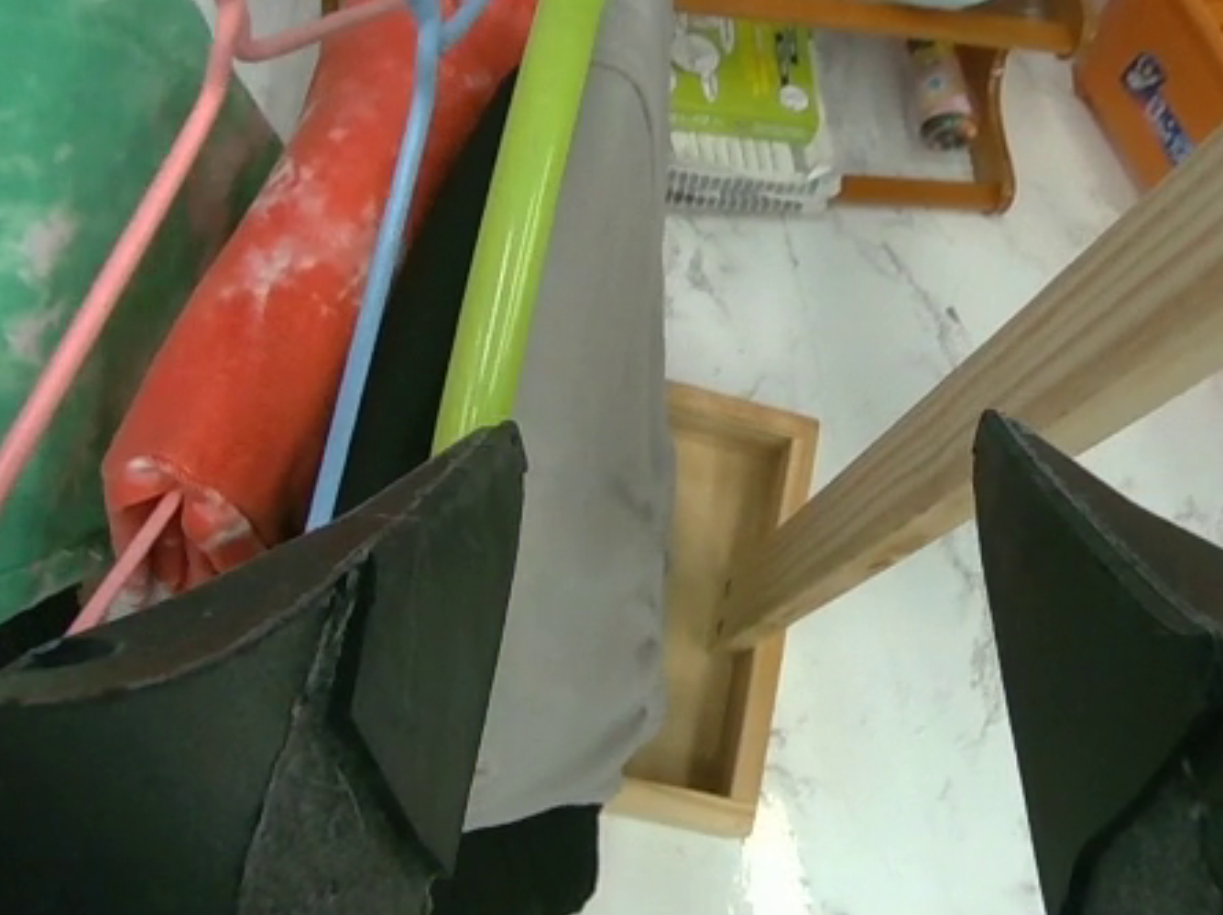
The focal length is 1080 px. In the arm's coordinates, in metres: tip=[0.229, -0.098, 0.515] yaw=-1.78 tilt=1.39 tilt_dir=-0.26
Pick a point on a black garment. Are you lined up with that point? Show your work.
Black garment: at (526, 877)
Where the gripper would land if lowered straight down: (521, 786)
Gap right in the picture ≈ -0.004 m
Gap up in the picture ≈ -0.047 m
Picture right, in the arm's axes = (cos(yaw), sin(yaw)) = (cos(-1.78), sin(-1.78)) = (-0.208, -0.978)
Picture up, in the arm's axes = (-sin(yaw), cos(yaw)) = (0.978, -0.208)
Move = gap right × picture right + gap up × picture up = -0.004 × (-0.208, -0.978) + (-0.047) × (0.978, -0.208) = (-0.045, 0.014) m
Target = tip + move = (0.229, -0.098) + (-0.045, 0.014) = (0.184, -0.084) m
Distance to move = √((-0.045)² + 0.014²) = 0.047 m
Lined up (within 0.02 m)? 0.047 ≥ 0.02, so no
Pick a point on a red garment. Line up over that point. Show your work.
Red garment: at (232, 410)
Where the gripper would land if lowered straight down: (521, 786)
Gap right in the picture ≈ -0.099 m
Gap up in the picture ≈ 0.052 m
Picture right, in the arm's axes = (cos(yaw), sin(yaw)) = (cos(-1.78), sin(-1.78)) = (-0.208, -0.978)
Picture up, in the arm's axes = (-sin(yaw), cos(yaw)) = (0.978, -0.208)
Move = gap right × picture right + gap up × picture up = -0.099 × (-0.208, -0.978) + 0.052 × (0.978, -0.208) = (0.071, 0.086) m
Target = tip + move = (0.229, -0.098) + (0.071, 0.086) = (0.300, -0.012) m
Distance to move = √(0.071² + 0.086²) = 0.112 m
Lined up already (within 0.02 m)? 0.112 ≥ 0.02, so no
